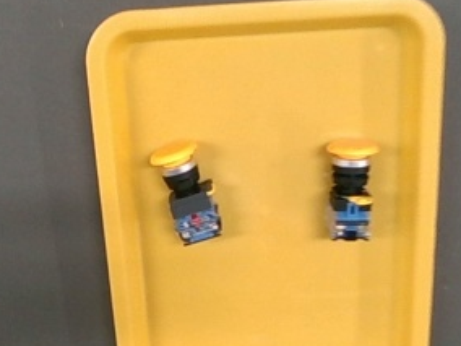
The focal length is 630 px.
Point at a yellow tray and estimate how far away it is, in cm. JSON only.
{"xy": [262, 312], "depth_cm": 56.2}
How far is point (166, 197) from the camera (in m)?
0.535
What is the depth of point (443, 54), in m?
0.488
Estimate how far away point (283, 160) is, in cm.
51.9
